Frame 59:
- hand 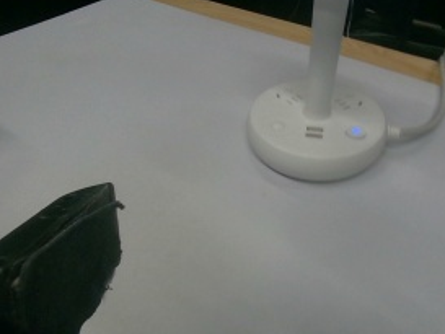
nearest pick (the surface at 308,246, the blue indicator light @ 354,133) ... the surface at 308,246
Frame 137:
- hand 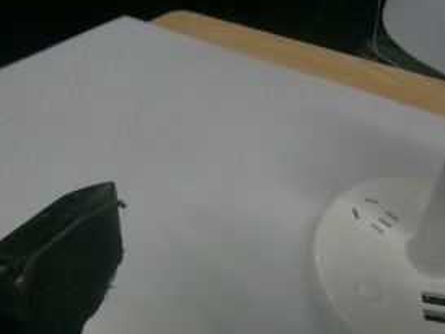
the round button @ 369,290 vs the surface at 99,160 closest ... the round button @ 369,290
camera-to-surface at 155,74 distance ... 391 mm
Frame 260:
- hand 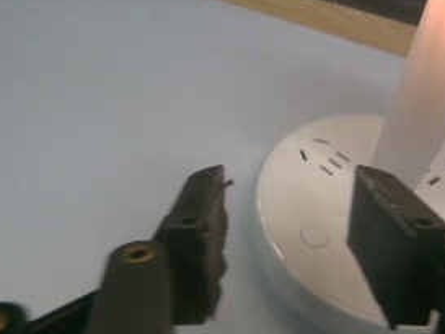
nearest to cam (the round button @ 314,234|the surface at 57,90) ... the round button @ 314,234
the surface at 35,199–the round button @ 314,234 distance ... 154 mm
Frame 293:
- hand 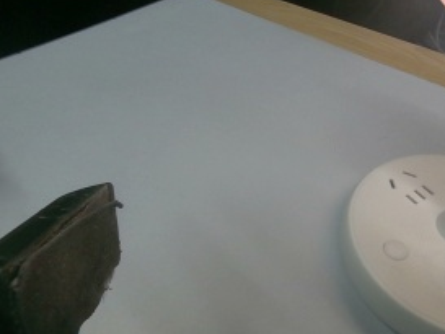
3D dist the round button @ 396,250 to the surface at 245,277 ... 83 mm
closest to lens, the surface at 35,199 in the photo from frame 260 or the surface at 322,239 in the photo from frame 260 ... the surface at 322,239 in the photo from frame 260
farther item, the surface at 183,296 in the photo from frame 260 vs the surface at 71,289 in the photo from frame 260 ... the surface at 71,289 in the photo from frame 260
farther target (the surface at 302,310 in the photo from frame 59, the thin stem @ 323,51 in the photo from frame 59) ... the thin stem @ 323,51 in the photo from frame 59
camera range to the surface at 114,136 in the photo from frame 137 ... 316 mm
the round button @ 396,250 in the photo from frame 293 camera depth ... 168 mm
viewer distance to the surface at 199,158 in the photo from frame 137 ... 281 mm
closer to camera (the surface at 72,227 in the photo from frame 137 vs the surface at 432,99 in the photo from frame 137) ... the surface at 72,227 in the photo from frame 137
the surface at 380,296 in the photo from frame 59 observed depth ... 206 mm
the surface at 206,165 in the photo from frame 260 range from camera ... 213 mm
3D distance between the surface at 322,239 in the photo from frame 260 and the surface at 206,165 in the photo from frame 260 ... 92 mm
